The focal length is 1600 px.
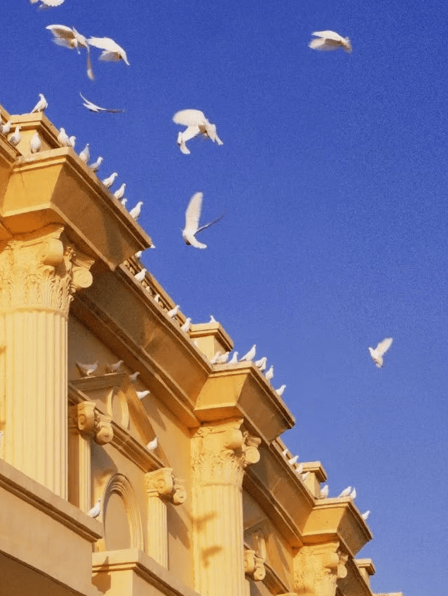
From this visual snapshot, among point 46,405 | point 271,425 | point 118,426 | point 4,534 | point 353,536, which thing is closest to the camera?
point 4,534

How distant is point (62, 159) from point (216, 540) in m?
6.42

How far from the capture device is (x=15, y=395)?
14.5m

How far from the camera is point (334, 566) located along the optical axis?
78.9 ft

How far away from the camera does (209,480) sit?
64.2ft

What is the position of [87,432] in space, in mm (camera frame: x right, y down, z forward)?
(-1399, 1387, 16458)

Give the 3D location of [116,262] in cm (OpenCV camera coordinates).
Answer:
(-108, -35, 1602)

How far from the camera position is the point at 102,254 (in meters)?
15.7

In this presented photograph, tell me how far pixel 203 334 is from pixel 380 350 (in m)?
2.76

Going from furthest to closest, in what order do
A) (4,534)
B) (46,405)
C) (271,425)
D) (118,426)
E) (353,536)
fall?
(353,536) → (271,425) → (118,426) → (46,405) → (4,534)

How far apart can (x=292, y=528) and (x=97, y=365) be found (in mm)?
7314

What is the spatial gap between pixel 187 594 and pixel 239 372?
16.7 ft

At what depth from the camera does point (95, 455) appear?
55.2ft

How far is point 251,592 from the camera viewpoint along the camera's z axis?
21657 millimetres

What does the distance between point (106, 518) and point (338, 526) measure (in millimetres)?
7634

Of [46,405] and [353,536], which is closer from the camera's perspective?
[46,405]

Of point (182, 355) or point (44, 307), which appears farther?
point (182, 355)

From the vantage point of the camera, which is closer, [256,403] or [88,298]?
[88,298]

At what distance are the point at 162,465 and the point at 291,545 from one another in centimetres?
609

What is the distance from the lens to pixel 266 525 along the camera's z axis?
73.9ft

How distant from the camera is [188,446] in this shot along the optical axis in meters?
19.8

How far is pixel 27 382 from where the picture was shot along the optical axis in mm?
14470

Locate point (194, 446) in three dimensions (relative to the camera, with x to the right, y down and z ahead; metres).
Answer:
(-0.36, 1.84, 19.80)
